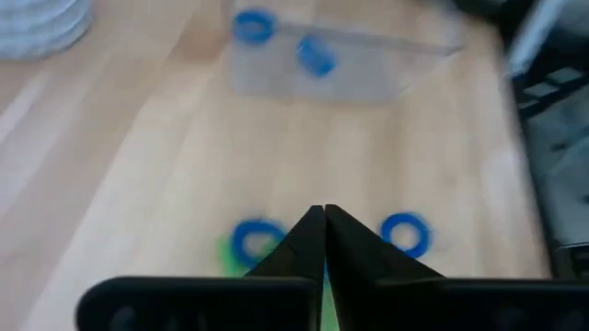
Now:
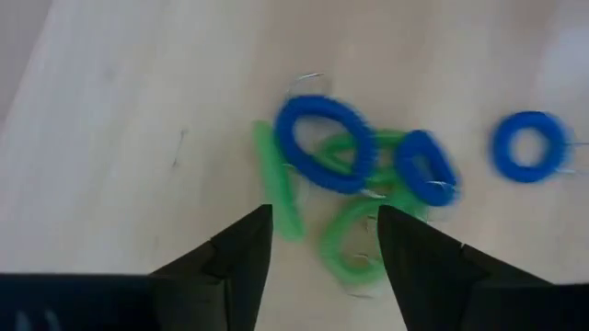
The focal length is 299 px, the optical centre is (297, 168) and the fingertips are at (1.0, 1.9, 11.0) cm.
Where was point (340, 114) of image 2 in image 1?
[270, 229]
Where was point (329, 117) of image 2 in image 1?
[263, 232]
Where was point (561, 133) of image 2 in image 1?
[425, 225]
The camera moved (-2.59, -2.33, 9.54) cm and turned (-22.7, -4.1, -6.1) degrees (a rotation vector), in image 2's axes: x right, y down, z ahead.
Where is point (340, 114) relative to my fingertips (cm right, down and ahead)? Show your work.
Match in image 1: (270, 229)
Lens distortion: small
Without the rotation = (270, 229) rotated by (22.7, 4.1, 6.1) degrees = (292, 107)
Shift in x = 292 - 340 = -48 px
Pixels from centre = 292 - 297 = -5 px
Depth = (focal length * move right - pixels from centre * move ahead) / shift = (299 * (-2.59) - (-5) * 9.54) / (-48) = (-774.41 - (-47.7)) / (-48) = -726.71 / (-48) = 15.1 cm
Right of the camera = (x - centre x) * depth / focal length = (340 - 297) * 15.1 / 299 = 2.2 cm
Down from the camera = (y - centre y) * depth / focal length = (114 - 168) * 15.1 / 299 = -2.7 cm
From the fingertips = (right, down, depth) - fingertips = (2.2, -2.7, 15.1) - (1.0, 1.9, 11.0) = (1.2, -4.6, 4.1) cm
Between the fingers? no
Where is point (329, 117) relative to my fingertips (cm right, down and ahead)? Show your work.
Match in image 1: (263, 232)
Lens distortion: small
Without the rotation = (263, 232) rotated by (22.7, 4.1, 6.1) degrees = (285, 109)
Shift in x = 285 - 329 = -44 px
Pixels from centre = 285 - 297 = -12 px
Depth = (focal length * move right - pixels from centre * move ahead) / shift = (299 * (-2.59) - (-12) * 9.54) / (-44) = (-774.41 - (-114.48)) / (-44) = -659.93 / (-44) = 15.0 cm
Right of the camera = (x - centre x) * depth / focal length = (329 - 297) * 15.0 / 299 = 1.6 cm
Down from the camera = (y - centre y) * depth / focal length = (117 - 168) * 15.0 / 299 = -2.6 cm
From the fingertips = (right, down, depth) - fingertips = (1.6, -2.6, 15.0) - (1.0, 1.9, 11.0) = (0.6, -4.5, 4.0) cm
Between the fingers? no
